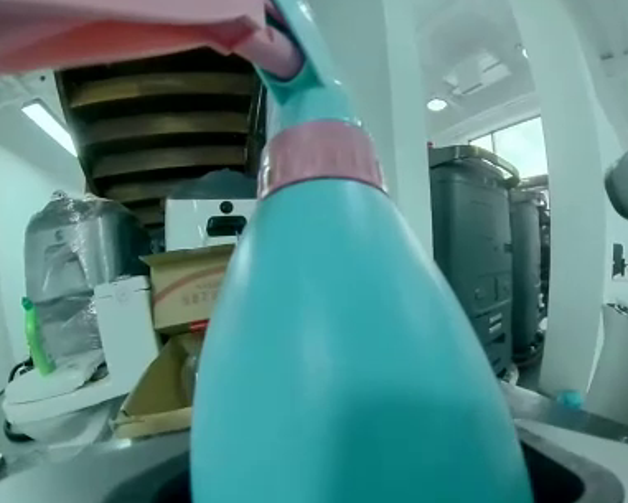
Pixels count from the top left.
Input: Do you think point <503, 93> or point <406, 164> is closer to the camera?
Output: point <406, 164>
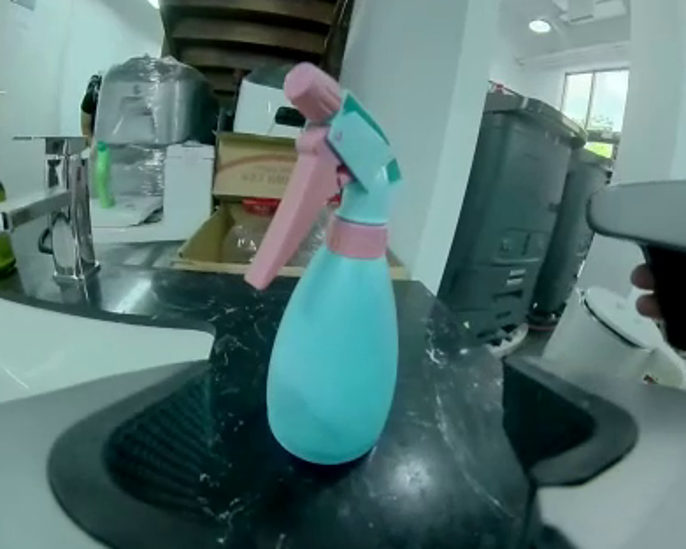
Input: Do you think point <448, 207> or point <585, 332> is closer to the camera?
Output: point <585, 332>
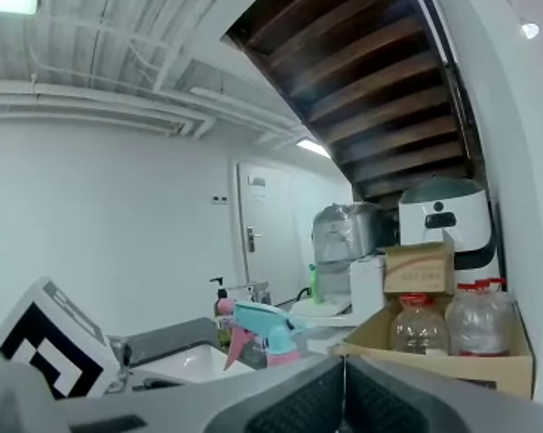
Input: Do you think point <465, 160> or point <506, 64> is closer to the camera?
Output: point <506, 64>
